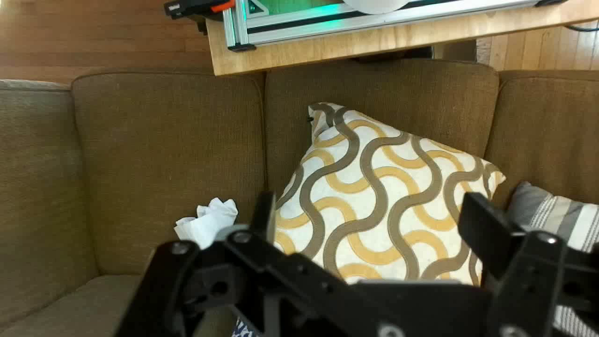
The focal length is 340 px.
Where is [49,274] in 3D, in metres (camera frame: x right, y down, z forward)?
(-0.701, 0.291, 0.956)

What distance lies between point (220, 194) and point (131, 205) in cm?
28.2

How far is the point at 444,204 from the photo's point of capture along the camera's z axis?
62.7 cm

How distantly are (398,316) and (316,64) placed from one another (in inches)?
31.16

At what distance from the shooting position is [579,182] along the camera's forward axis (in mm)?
756

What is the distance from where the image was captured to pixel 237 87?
860mm

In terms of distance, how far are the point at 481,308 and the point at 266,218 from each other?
2.94 inches

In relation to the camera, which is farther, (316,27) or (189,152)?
(189,152)

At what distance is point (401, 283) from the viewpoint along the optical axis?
97 millimetres

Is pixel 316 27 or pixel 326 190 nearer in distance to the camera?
pixel 316 27

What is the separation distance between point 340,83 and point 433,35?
0.282 m

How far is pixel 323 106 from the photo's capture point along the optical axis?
0.791 metres

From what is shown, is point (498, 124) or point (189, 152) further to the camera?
point (189, 152)

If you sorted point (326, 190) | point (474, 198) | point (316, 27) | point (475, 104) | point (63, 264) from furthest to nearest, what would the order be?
1. point (63, 264)
2. point (475, 104)
3. point (326, 190)
4. point (316, 27)
5. point (474, 198)

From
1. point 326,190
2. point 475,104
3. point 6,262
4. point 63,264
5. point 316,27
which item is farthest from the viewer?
point 63,264

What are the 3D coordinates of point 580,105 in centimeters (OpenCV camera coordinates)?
(59.8, -13.9, 73.6)

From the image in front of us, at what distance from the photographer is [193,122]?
895 mm

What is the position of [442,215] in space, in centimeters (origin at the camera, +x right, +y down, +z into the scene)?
(25.3, 8.2, 61.6)

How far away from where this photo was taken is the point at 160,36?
4.383 feet

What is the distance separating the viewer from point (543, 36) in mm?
1082

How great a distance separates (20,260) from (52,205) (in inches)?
6.00

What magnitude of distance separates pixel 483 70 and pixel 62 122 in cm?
107.9

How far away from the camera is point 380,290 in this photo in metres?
0.093
